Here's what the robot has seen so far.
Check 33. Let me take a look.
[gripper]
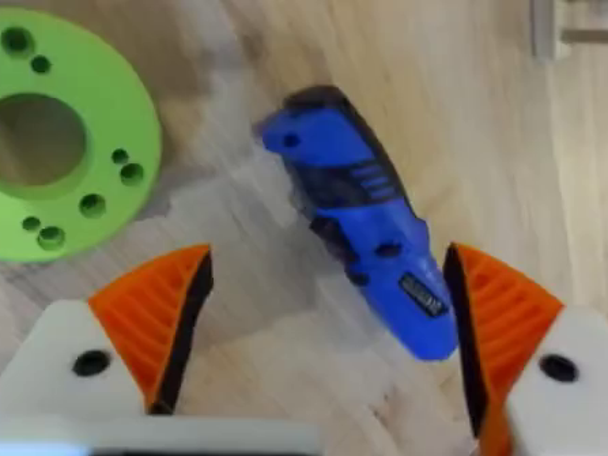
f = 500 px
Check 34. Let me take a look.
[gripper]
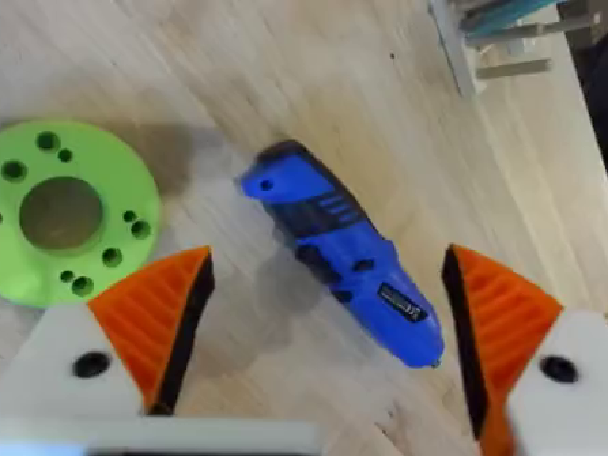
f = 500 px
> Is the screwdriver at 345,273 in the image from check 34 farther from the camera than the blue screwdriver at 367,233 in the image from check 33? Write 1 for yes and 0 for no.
1
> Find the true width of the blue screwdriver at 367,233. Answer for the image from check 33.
Approximately 0.046 meters
